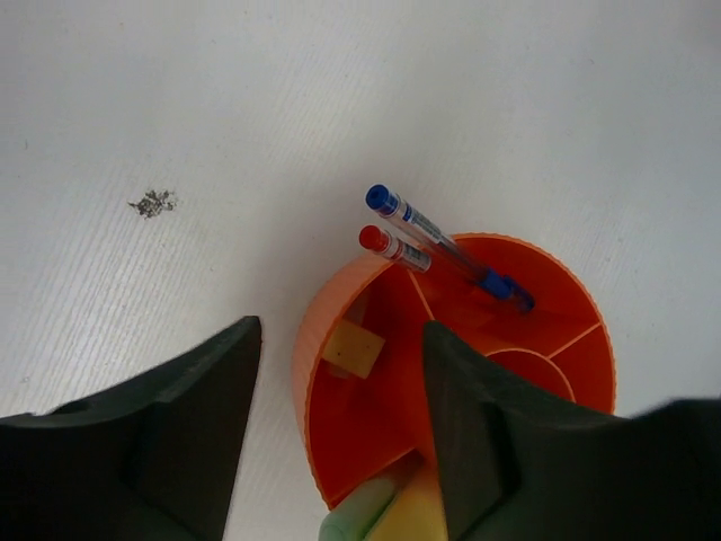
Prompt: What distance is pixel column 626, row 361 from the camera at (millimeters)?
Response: 323 mm

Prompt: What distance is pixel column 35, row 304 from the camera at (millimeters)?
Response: 225 mm

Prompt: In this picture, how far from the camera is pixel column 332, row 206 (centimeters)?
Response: 26.1 cm

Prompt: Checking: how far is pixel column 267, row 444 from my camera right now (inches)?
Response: 10.2 in

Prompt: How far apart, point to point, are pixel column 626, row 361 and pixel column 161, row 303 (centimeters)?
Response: 32.2 cm

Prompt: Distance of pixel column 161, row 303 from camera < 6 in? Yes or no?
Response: no

